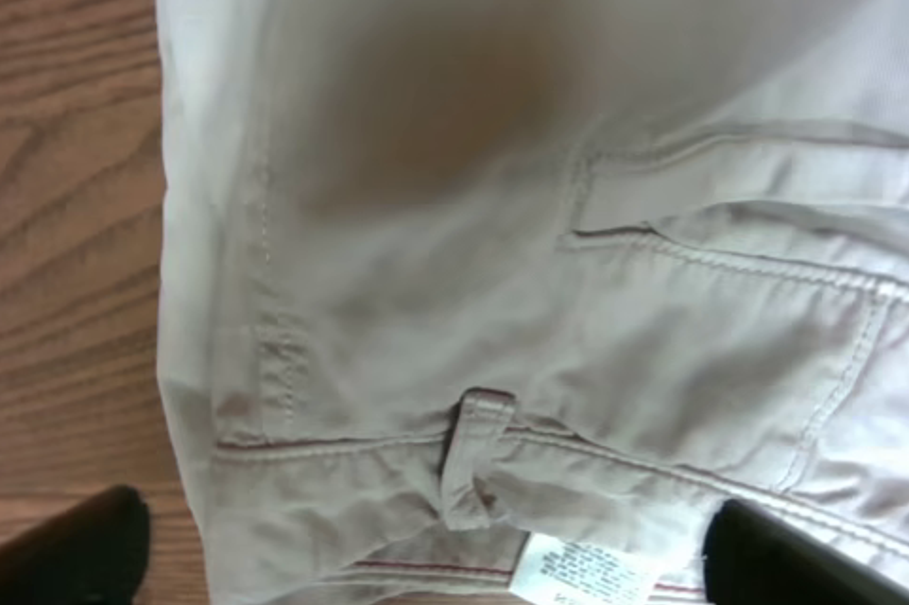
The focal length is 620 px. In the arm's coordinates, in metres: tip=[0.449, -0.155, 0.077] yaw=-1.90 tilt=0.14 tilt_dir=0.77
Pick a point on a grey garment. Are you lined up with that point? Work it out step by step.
Grey garment: pixel (620, 191)
Going straight down, the gripper lands at: (461, 331)
Offset right in the picture ≈ 0.037 m
Offset up in the picture ≈ 0.037 m
Picture right, in the arm's axes = (cos(yaw), sin(yaw)) = (cos(-1.90), sin(-1.90)) = (-0.323, -0.946)
Picture up, in the arm's axes = (-sin(yaw), cos(yaw)) = (0.946, -0.323)
Move = offset right * picture right + offset up * picture up = 0.037 * (-0.323, -0.946) + 0.037 * (0.946, -0.323) = (0.023, -0.047) m
Target = tip + move = (0.449, -0.155) + (0.023, -0.047) = (0.472, -0.202) m
Distance to move = sqrt(0.023^2 + (-0.047)^2) = 0.052 m
Lined up (within 0.02 m)? 0.052 >= 0.02, so no
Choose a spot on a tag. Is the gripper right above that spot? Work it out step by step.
Tag: pixel (586, 583)
Going straight down, the gripper lands at: (461, 331)
Offset right in the picture ≈ 0.043 m
Offset up in the picture ≈ -0.091 m
Picture right, in the arm's axes = (cos(yaw), sin(yaw)) = (cos(-1.90), sin(-1.90)) = (-0.323, -0.946)
Picture up, in the arm's axes = (-sin(yaw), cos(yaw)) = (0.946, -0.323)
Move = offset right * picture right + offset up * picture up = 0.043 * (-0.323, -0.946) + (-0.091) * (0.946, -0.323) = (-0.100, -0.011) m
Target = tip + move = (0.449, -0.155) + (-0.100, -0.011) = (0.349, -0.166) m
Distance to move = sqrt((-0.100)^2 + (-0.011)^2) = 0.101 m
Lined up (within 0.02 m)? 0.101 >= 0.02, so no
